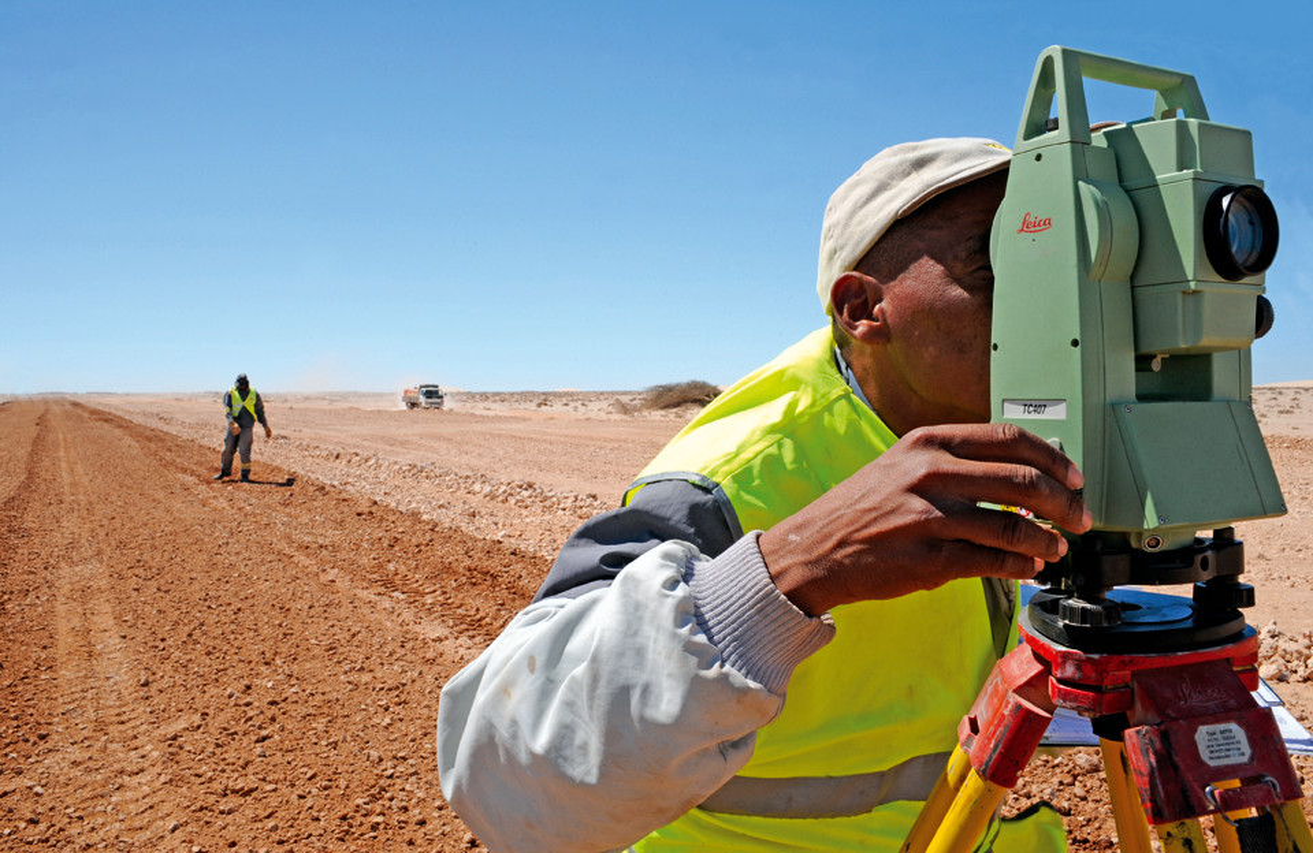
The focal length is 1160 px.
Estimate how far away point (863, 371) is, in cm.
87.9
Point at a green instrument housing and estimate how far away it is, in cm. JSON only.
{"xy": [1130, 305], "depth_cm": 72.2}
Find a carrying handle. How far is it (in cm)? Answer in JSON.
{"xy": [1072, 101], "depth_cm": 72.2}
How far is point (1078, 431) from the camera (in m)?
0.699
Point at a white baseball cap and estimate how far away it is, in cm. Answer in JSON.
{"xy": [896, 196], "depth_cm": 83.3}
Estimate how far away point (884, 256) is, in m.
0.846
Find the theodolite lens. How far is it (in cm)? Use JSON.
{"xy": [1239, 231], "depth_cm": 71.8}
